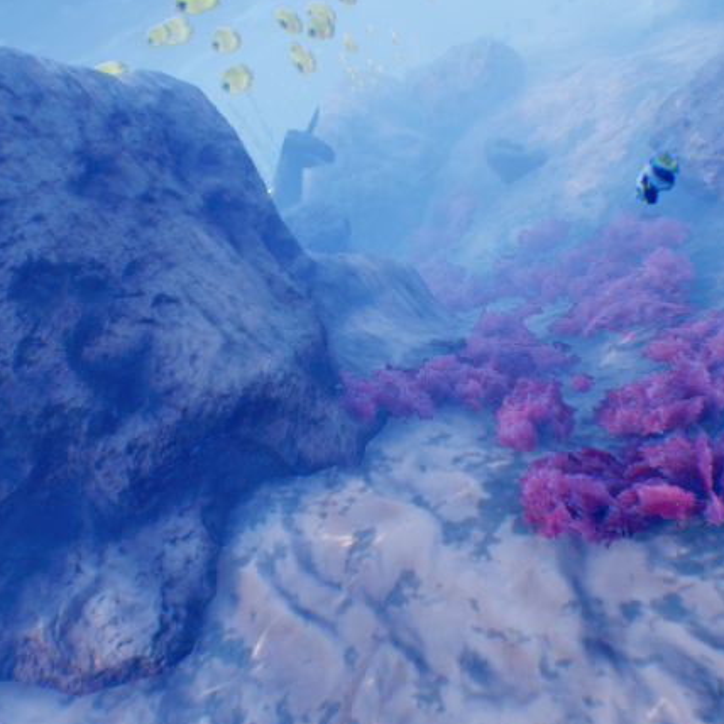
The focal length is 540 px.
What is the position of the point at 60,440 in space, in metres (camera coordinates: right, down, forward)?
(-3.44, 0.87, 6.29)

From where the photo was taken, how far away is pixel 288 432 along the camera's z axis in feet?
24.1

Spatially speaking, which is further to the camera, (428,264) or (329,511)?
(428,264)

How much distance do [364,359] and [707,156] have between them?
869cm

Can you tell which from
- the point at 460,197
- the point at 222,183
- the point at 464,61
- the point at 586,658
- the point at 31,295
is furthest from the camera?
the point at 464,61

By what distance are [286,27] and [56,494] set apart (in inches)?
340

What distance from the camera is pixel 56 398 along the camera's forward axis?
6261 mm

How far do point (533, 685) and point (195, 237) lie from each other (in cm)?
636

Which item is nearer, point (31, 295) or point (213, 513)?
point (31, 295)

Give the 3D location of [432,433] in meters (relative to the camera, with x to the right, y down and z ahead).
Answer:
(0.98, 0.97, 7.62)

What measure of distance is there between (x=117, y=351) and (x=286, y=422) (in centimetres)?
230

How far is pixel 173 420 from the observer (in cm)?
668

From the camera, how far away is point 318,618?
5.78 meters

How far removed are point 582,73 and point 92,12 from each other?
20.9m

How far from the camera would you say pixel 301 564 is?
640 cm

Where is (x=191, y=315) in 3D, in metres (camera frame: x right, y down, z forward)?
(-2.23, -0.64, 7.10)

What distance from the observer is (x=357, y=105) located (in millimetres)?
24863

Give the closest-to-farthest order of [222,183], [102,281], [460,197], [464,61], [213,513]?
[102,281], [213,513], [222,183], [460,197], [464,61]

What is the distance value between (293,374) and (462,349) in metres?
3.57

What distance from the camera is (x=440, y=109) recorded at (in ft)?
80.0

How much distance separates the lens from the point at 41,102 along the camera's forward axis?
654 centimetres

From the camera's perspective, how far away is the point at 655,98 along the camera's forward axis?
15.5 metres

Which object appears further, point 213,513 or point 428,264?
point 428,264
